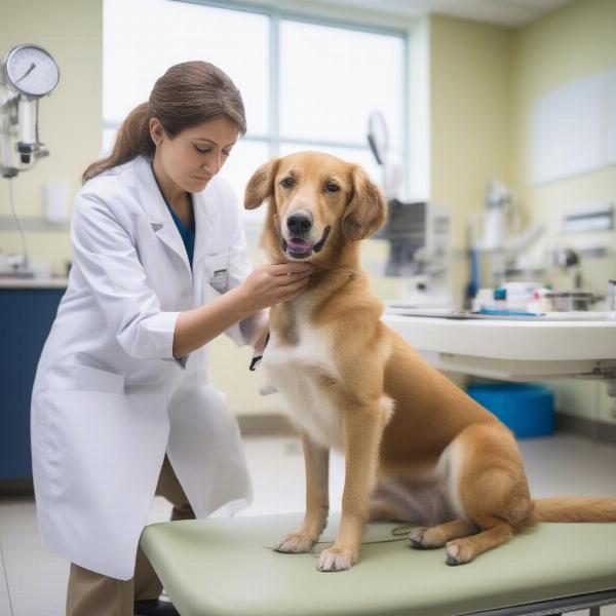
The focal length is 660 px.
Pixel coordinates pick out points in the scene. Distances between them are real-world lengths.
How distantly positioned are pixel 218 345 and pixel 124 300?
2.69 m

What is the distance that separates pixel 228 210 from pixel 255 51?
2566mm

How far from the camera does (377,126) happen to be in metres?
3.11

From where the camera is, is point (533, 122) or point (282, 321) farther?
point (533, 122)

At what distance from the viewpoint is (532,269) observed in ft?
13.4

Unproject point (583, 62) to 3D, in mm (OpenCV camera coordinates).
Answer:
(1715, -1530, 4086)

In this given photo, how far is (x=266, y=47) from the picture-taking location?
3.99 meters

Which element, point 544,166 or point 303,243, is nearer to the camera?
point 303,243

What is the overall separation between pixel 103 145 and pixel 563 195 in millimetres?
2893

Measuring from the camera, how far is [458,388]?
1260 millimetres

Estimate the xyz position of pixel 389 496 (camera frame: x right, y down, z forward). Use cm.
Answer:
(16, 36, 125)

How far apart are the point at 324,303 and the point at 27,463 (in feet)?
6.62

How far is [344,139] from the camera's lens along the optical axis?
441 cm

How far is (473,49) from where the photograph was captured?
4.66m

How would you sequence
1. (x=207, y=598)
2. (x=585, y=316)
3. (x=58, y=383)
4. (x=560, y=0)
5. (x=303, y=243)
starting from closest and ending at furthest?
(x=207, y=598) < (x=303, y=243) < (x=58, y=383) < (x=585, y=316) < (x=560, y=0)

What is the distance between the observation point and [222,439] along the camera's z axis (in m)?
1.57

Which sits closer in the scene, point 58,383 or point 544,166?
point 58,383

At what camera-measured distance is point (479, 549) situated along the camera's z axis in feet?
3.38

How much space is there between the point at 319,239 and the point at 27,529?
1943 mm

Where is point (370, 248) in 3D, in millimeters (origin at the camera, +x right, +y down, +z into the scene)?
(416, -395, 4395)

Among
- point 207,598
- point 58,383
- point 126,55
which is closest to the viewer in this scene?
point 207,598

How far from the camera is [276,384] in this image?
1.16 meters

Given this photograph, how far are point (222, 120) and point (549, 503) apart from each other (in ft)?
3.12
